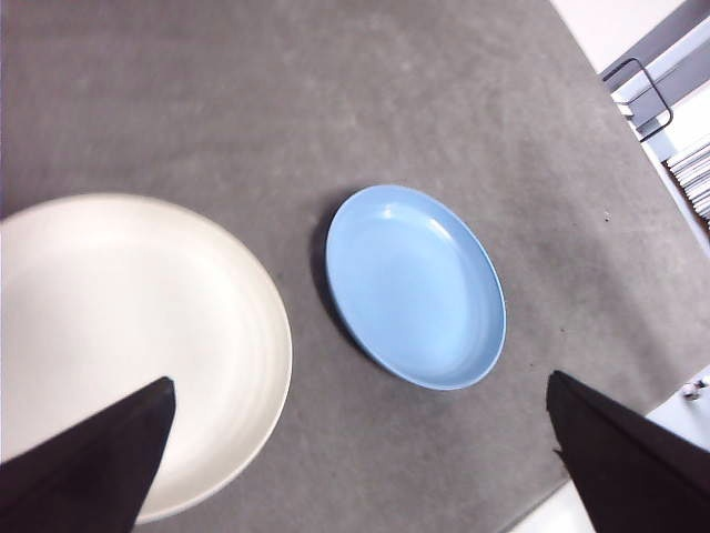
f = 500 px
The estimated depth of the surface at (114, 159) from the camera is 37.5 centimeters.
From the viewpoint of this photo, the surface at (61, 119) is 36.6 centimeters away.
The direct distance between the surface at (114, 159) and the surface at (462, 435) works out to 35.7 centimeters.
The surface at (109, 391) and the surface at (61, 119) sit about 20.2 centimeters from each other.
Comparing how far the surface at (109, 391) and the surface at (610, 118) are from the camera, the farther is the surface at (610, 118).
